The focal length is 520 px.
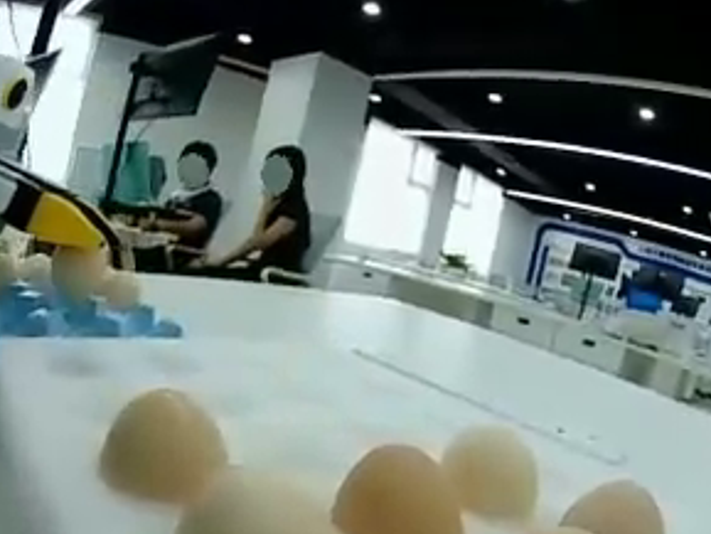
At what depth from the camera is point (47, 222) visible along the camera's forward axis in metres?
0.276

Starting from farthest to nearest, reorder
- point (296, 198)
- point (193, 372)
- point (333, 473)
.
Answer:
point (296, 198)
point (193, 372)
point (333, 473)

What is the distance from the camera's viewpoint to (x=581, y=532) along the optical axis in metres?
0.111

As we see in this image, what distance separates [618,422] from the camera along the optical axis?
0.514 m

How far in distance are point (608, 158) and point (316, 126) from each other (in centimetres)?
333.7

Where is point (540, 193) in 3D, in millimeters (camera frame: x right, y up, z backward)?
(2319, 1018, -6314)

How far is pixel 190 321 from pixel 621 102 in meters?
4.685

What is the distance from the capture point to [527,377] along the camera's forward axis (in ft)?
2.119

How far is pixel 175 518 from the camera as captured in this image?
0.117 meters

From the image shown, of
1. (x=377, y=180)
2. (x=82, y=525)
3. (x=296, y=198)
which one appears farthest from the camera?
(x=377, y=180)

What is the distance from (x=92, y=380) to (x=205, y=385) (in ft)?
0.180

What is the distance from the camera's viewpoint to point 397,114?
19.140 ft

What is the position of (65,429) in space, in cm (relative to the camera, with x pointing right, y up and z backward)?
(-10.1, -5.2, -15.3)

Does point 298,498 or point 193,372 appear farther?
point 193,372

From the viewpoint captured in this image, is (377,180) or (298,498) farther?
(377,180)

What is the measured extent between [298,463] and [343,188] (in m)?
4.829

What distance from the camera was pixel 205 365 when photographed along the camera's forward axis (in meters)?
0.267

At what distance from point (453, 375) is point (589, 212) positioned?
6447mm

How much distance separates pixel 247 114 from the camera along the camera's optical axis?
5212 mm

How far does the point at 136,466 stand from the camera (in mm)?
126

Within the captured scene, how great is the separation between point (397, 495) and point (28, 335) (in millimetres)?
243

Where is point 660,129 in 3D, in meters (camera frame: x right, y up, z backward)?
(2.853, 1.471, -4.241)

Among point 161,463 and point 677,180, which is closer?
point 161,463
